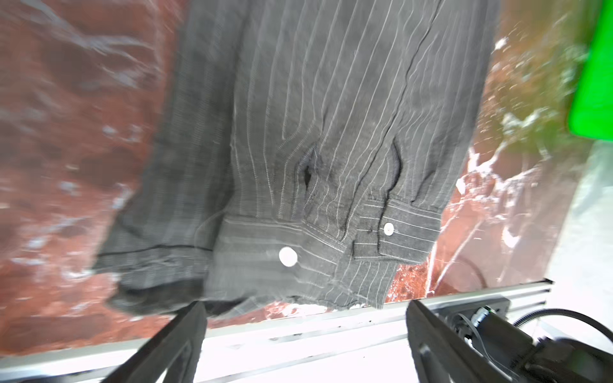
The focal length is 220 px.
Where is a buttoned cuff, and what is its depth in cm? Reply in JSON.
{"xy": [399, 229], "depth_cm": 21.4}
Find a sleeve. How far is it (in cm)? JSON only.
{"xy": [416, 177], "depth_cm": 21.5}
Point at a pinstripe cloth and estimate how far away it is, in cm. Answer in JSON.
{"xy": [316, 133], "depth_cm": 16.3}
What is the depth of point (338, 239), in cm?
19.0
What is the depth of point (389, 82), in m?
0.17
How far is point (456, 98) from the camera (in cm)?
20.7
